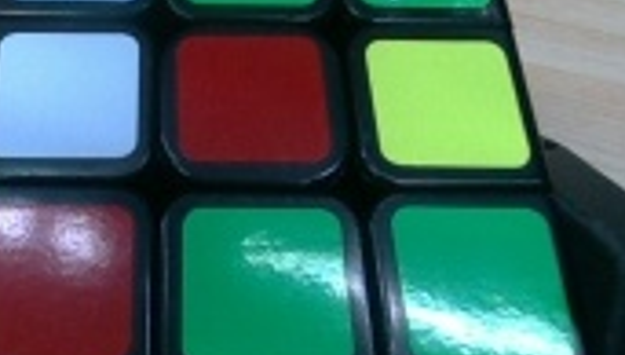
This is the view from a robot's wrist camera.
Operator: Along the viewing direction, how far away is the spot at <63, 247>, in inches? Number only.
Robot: 2.5
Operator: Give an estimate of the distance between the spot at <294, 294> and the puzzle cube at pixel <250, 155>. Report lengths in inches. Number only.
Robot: 0.5
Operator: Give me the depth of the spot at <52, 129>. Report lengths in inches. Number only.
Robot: 2.7
